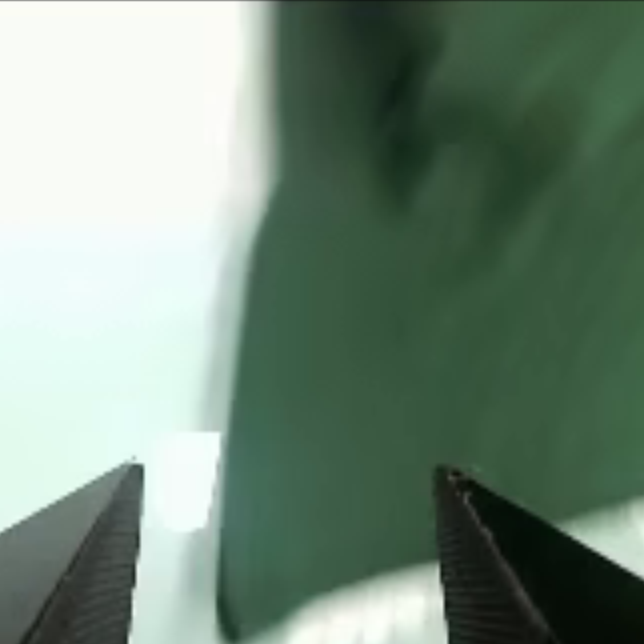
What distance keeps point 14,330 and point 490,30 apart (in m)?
0.17

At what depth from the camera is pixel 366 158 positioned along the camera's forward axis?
0.29 m

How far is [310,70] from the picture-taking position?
0.27 m

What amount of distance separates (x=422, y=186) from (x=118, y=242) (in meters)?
0.10

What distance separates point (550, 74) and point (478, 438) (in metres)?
0.13

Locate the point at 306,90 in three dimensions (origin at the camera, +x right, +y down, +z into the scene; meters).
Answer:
(-0.004, -0.065, 0.271)

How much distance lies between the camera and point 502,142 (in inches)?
12.34

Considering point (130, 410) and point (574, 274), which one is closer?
point (130, 410)

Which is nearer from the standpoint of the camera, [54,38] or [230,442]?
[54,38]

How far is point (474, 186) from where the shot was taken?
1.032ft

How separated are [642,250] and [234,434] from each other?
0.17 meters

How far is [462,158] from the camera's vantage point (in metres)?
0.31

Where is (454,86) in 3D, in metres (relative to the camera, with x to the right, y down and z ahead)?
(0.040, -0.072, 0.296)

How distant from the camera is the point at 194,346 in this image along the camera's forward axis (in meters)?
0.28

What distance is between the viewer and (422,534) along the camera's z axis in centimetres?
37.0

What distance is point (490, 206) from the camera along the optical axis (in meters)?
0.32

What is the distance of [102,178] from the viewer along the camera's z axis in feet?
0.82

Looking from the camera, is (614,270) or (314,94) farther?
(614,270)

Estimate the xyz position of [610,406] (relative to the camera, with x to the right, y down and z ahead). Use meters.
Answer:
(0.119, 0.035, 0.397)

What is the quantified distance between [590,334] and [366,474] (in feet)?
0.35

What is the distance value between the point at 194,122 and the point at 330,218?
0.177 feet
